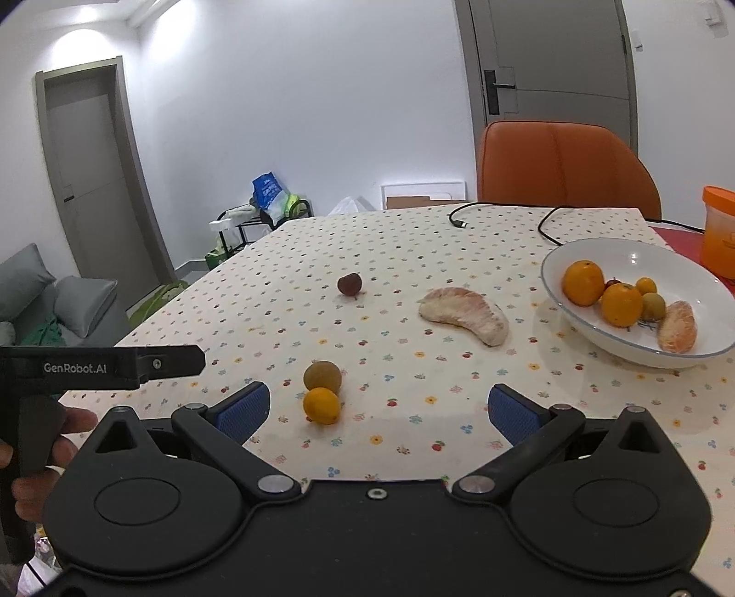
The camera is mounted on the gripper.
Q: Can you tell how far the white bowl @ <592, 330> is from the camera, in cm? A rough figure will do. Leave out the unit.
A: 20
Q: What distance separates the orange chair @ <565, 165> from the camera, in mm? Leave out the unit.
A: 637
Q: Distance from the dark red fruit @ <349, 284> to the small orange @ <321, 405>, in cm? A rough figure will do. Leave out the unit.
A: 17
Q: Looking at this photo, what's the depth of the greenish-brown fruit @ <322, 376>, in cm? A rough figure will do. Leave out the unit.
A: 23
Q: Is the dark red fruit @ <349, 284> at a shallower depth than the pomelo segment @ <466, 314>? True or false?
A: false
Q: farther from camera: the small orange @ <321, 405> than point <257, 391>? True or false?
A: true
